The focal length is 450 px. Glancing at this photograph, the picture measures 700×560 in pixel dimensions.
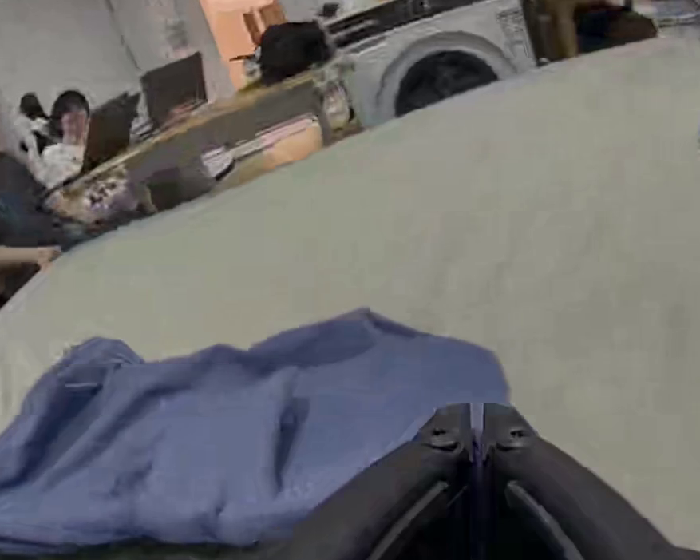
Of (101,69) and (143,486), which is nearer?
(143,486)

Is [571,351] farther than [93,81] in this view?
No

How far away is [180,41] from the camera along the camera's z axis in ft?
18.624

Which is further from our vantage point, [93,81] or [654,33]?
[93,81]

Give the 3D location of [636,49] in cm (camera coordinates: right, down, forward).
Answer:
(63.2, -52.2, 78.7)

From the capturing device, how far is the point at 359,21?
3.976 ft

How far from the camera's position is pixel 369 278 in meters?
0.455

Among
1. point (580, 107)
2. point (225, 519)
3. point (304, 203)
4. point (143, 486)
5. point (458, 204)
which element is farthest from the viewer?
point (304, 203)

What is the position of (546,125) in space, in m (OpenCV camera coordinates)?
(0.286, -0.228, 0.599)

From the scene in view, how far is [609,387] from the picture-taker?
0.232 m

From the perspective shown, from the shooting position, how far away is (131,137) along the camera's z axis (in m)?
1.525

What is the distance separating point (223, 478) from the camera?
0.225m

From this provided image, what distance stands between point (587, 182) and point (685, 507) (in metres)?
0.352

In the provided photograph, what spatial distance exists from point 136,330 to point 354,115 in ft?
3.435

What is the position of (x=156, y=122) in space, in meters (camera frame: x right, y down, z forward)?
(-0.734, -0.532, 1.527)

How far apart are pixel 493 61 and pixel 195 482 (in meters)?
1.336

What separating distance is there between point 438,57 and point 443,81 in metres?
0.081

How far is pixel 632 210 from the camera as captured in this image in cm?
34.5

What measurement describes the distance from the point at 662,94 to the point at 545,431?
0.577 m

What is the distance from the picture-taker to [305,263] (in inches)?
21.68

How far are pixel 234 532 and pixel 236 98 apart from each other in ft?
4.330

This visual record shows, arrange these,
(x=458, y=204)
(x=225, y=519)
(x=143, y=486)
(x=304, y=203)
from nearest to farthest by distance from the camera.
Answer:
(x=225, y=519), (x=143, y=486), (x=458, y=204), (x=304, y=203)

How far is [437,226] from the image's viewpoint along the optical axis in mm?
483
